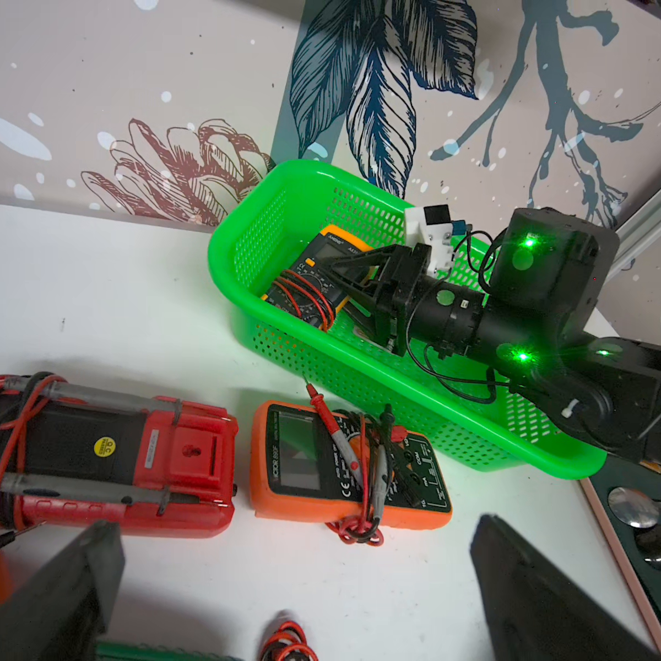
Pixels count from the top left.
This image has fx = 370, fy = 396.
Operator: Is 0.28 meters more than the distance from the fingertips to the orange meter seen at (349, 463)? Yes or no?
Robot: Yes
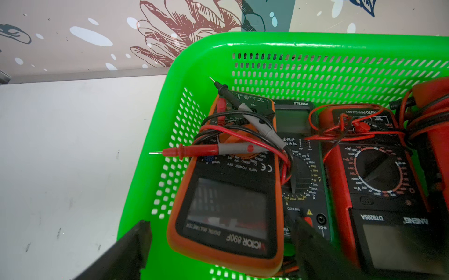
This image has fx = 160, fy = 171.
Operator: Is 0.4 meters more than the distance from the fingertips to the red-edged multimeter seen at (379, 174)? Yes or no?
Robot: Yes
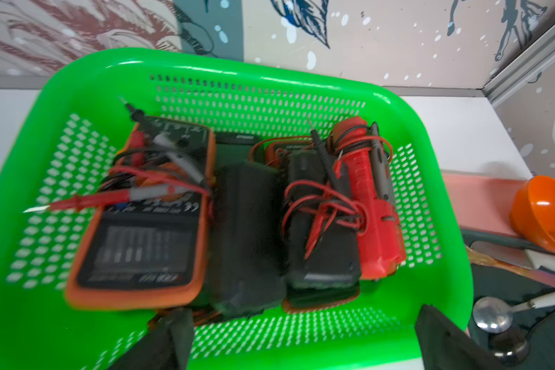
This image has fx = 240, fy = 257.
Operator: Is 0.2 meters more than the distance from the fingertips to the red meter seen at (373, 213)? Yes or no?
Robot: Yes
